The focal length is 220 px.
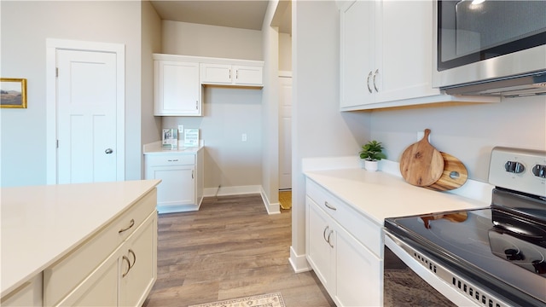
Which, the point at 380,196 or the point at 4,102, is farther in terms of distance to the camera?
the point at 4,102

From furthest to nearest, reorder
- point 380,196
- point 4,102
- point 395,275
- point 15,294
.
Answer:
point 4,102 > point 380,196 > point 395,275 > point 15,294

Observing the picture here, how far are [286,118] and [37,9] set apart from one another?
11.5ft

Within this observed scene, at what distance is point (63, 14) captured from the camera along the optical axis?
258 cm

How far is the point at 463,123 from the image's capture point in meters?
1.18

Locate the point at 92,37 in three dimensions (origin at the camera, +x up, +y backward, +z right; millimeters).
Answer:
(1390, -2625, -2169)

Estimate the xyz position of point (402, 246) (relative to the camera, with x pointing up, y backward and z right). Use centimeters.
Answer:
(-33, -77, 45)

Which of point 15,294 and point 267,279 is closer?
point 15,294

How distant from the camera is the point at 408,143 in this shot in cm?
156

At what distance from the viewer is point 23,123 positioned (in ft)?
8.41

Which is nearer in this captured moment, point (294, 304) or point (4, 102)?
point (294, 304)

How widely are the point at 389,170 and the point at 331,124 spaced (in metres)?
0.58

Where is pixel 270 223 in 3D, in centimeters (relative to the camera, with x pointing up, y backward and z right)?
(-88, -277, -3)

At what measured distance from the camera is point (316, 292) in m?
1.59

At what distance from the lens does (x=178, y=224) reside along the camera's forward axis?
2.74 meters

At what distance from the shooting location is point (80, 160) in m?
2.66

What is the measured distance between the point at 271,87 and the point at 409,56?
2.05 m

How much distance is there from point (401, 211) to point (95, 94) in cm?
335

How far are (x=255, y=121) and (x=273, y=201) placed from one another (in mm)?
1565

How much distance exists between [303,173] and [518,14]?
1.35 meters

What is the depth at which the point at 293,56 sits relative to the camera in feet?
6.00

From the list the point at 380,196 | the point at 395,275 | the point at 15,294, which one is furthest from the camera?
the point at 380,196

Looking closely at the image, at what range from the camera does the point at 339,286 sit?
1.23 m
